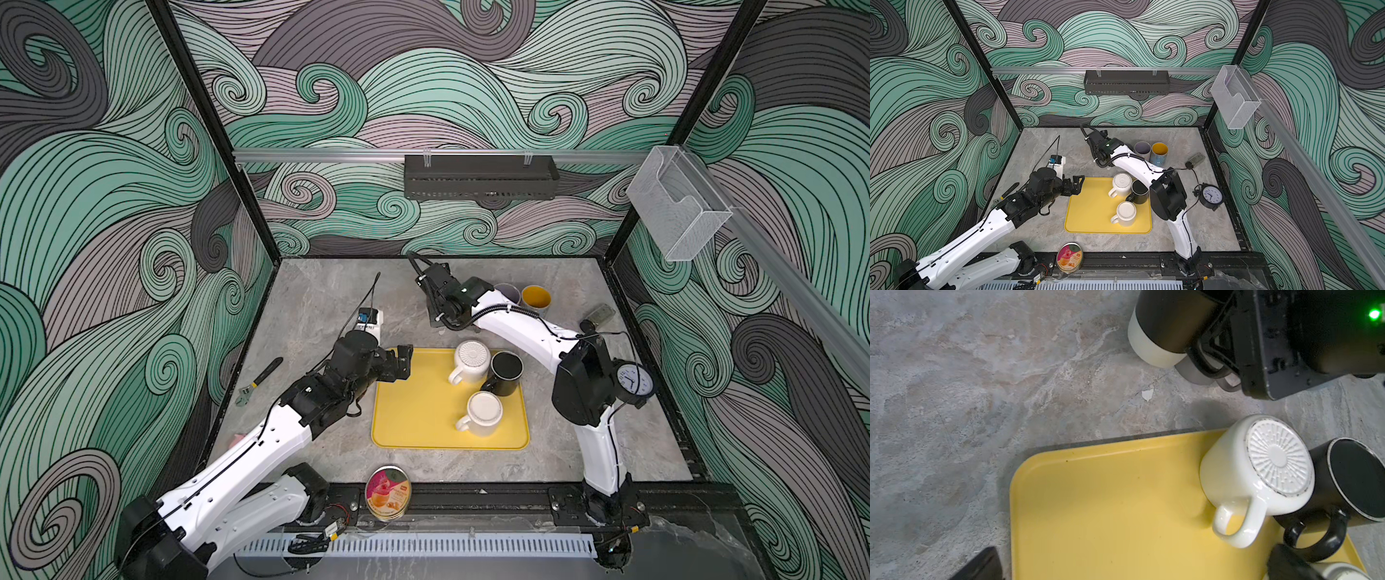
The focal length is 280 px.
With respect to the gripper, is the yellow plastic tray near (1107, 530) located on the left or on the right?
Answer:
Left
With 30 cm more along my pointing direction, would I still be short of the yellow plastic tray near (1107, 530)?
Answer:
No
